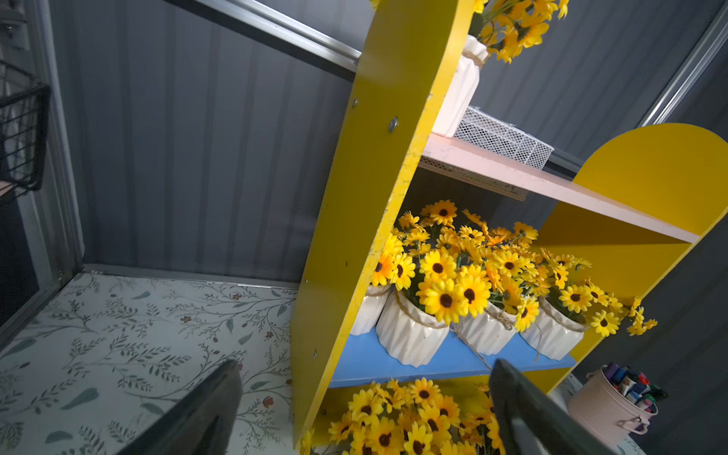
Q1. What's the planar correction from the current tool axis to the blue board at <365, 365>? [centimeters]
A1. right: 0.2 centimetres, then down: 20.2 centimetres

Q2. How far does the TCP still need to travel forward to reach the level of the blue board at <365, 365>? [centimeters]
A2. about 15.0 centimetres

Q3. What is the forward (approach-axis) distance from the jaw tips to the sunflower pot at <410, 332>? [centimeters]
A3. about 16.9 centimetres

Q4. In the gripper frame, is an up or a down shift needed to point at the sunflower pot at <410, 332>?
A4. down

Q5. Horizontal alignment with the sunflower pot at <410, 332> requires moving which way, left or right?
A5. right

